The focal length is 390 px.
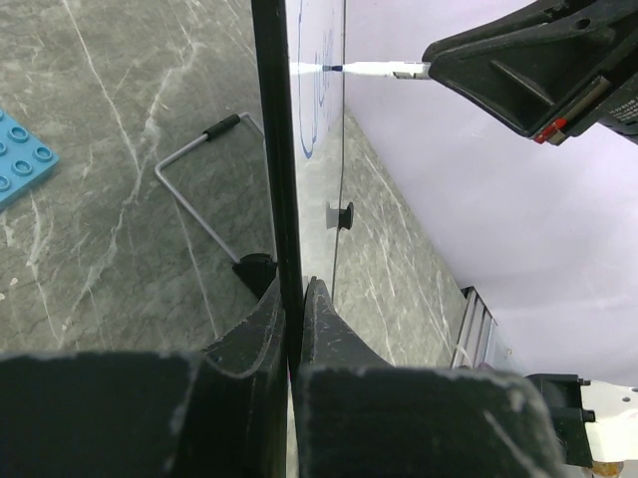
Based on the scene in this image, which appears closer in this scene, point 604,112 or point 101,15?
point 604,112

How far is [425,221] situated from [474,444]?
0.68 metres

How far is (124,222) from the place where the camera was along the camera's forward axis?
27.8 centimetres

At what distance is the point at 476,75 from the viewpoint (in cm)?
23.3

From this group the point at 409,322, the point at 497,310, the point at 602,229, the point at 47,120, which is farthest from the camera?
the point at 497,310

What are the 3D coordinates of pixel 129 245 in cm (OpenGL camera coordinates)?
(-13.3, -0.3, -27.4)

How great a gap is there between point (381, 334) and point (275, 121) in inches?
15.87

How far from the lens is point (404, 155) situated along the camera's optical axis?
643mm

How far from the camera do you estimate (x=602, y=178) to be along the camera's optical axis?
545mm

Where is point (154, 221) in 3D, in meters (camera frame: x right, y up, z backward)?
(-0.125, 0.015, -0.296)

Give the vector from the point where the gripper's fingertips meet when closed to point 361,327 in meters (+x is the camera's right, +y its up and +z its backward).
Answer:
(0.054, -0.077, -0.281)

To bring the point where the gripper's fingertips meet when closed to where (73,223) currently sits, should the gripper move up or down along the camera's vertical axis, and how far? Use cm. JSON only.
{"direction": "up", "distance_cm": 2.9}

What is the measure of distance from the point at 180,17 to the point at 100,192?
24.4 cm

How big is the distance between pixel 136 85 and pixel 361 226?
0.30 metres

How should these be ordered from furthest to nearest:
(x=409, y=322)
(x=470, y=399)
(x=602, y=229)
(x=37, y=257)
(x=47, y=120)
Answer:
(x=602, y=229) → (x=409, y=322) → (x=47, y=120) → (x=37, y=257) → (x=470, y=399)

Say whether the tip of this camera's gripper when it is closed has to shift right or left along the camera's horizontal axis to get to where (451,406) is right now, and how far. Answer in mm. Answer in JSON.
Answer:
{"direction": "right", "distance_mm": 17}

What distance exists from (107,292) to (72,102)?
0.15 m

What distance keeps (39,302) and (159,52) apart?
0.26 meters

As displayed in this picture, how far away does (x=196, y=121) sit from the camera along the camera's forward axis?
368 mm

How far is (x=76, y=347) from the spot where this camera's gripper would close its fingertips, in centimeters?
16.3

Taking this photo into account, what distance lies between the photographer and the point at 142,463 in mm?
29

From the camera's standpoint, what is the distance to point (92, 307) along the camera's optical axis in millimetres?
242

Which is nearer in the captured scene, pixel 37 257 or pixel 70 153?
pixel 37 257

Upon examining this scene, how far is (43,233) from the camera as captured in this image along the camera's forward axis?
0.24 m

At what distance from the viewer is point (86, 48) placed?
31.0 cm

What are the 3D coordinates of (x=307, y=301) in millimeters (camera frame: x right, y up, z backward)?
(-3, -18, -118)
